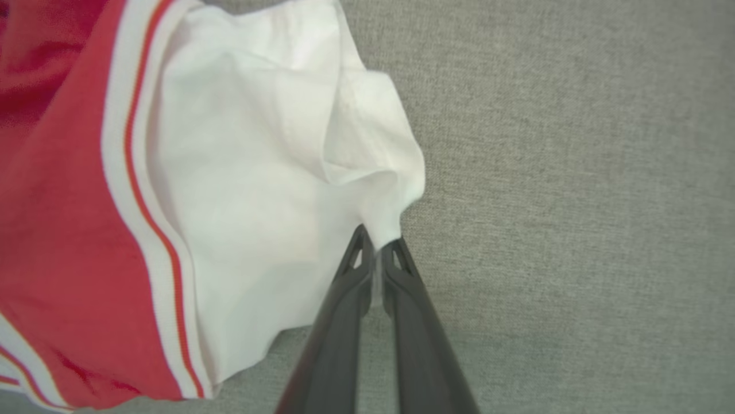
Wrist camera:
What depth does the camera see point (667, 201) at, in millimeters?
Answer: roughly 116 mm
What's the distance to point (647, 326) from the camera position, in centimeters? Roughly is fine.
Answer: roughly 12 cm
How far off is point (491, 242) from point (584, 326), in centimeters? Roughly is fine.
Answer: roughly 6 cm
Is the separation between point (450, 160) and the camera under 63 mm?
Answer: no
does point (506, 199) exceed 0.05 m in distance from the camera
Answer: yes
